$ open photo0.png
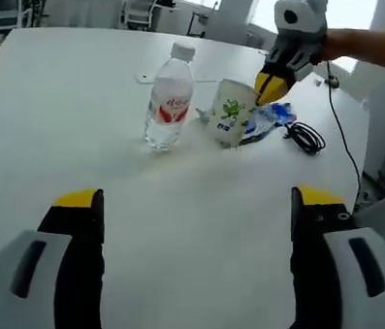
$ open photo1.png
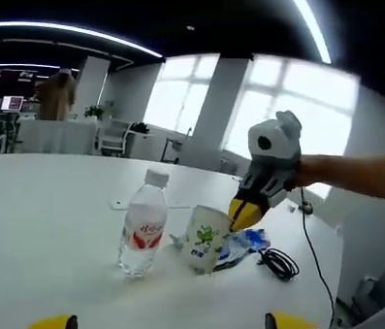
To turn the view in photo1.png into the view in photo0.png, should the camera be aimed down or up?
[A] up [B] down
B
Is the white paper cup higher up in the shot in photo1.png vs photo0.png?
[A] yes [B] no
B
